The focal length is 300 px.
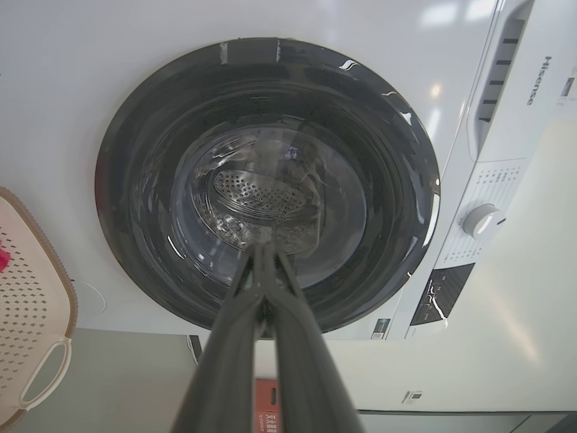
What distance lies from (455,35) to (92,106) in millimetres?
455

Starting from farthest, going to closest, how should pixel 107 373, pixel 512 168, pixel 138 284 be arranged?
pixel 107 373, pixel 138 284, pixel 512 168

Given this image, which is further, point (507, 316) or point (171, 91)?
point (507, 316)

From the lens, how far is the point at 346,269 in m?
0.502

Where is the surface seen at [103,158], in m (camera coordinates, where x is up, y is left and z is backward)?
(0.079, 0.251, -0.376)

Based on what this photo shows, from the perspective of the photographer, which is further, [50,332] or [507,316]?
[507,316]

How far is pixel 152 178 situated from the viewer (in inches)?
16.02

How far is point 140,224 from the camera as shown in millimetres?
441

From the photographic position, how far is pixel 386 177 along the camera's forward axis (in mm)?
401

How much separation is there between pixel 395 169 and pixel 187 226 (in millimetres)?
337

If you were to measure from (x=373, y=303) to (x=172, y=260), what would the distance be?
0.352 metres

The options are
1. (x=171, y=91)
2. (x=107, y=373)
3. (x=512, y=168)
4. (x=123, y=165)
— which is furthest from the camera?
(x=107, y=373)

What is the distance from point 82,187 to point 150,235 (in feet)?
0.425

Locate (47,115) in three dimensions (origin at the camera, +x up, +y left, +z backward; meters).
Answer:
(0.140, 0.334, -0.369)

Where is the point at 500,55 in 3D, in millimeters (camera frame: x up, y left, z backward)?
(191, -251, -346)

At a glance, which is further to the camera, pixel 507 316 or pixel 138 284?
pixel 507 316

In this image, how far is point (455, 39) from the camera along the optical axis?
334 millimetres

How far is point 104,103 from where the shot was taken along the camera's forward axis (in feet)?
1.181

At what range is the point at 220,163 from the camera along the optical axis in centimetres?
44.3

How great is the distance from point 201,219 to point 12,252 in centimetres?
29.7

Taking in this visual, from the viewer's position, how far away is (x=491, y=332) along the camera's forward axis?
0.722 meters

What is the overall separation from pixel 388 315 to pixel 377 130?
0.404 meters

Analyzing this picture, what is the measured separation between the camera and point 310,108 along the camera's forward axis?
0.358 metres
